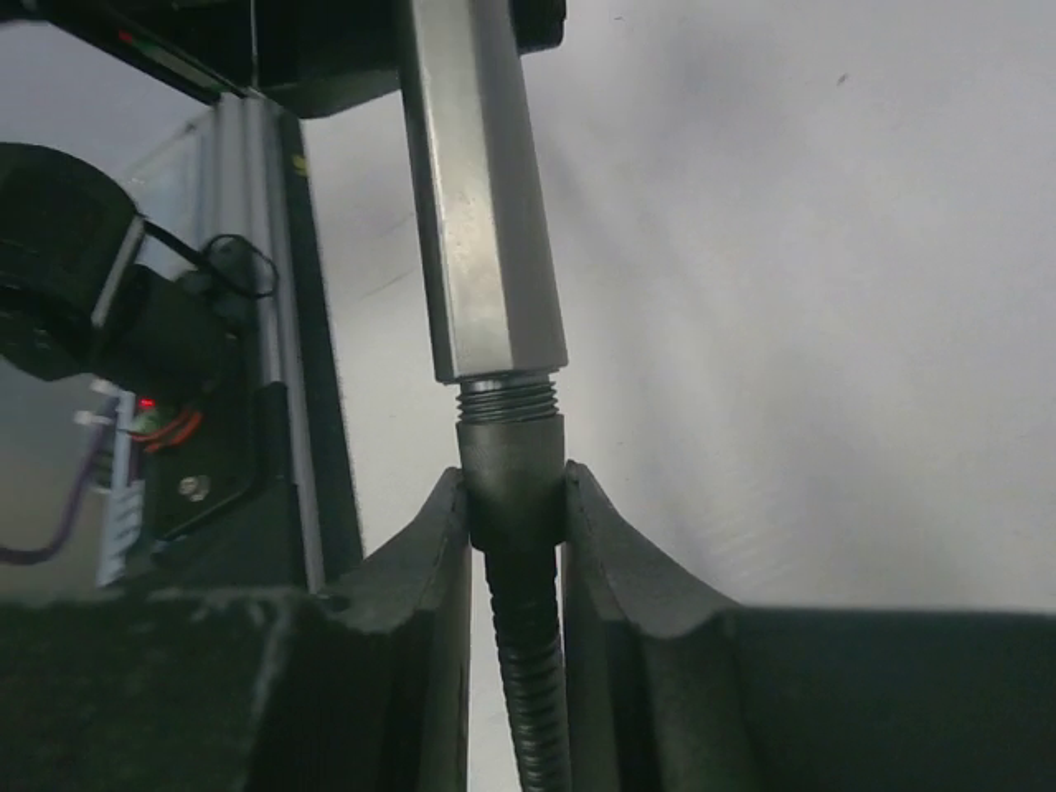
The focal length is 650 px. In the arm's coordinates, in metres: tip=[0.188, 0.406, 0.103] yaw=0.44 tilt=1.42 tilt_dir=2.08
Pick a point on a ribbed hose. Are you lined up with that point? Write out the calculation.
Ribbed hose: at (522, 586)
Spot straight below the gripper: (523, 480)
Gap right in the picture ≈ 0.004 m
Gap up in the picture ≈ -0.027 m
Picture right, in the arm's axes = (cos(yaw), sin(yaw)) = (cos(0.44), sin(0.44)) = (0.905, 0.426)
Picture up, in the arm's axes = (-sin(yaw), cos(yaw)) = (-0.426, 0.905)
Move = gap right × picture right + gap up × picture up = 0.004 × (0.905, 0.426) + (-0.027) × (-0.426, 0.905) = (0.015, -0.023) m
New position = tip + move = (0.188, 0.406) + (0.015, -0.023) = (0.203, 0.383) m
Length of the move = √(0.015² + (-0.023)²) = 0.027 m
Lined up (within 0.02 m)? 0.027 ≥ 0.02, so no
